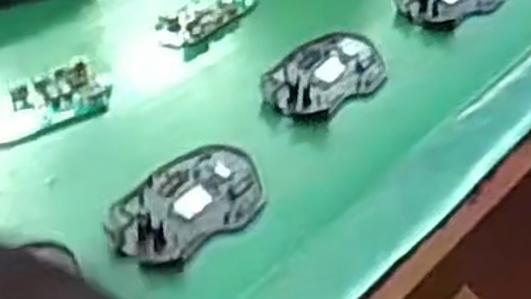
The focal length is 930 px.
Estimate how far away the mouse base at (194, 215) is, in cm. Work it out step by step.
Edges: (113, 251), (256, 167)
Real size: about 10.9 cm
Size in pixels = sqrt((256 - 113)^2 + (251 - 167)^2) = 166 px
Distance = focal length * real size / size in pixels = 930 * 10.9 / 166 = 61.1 cm
